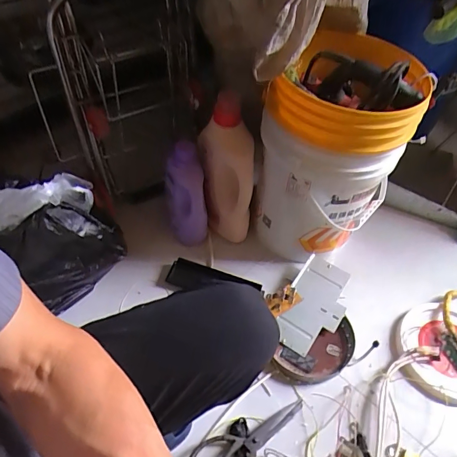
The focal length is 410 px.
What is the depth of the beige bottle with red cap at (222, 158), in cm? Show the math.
Edges: (226, 91), (226, 240)
Real size ≈ 36.0 cm
Size in the image = 240 - 91 = 149 px
Distance from the camera = focal length × real size / size in the image = 410 × 36.0 / 149 = 99.1 cm
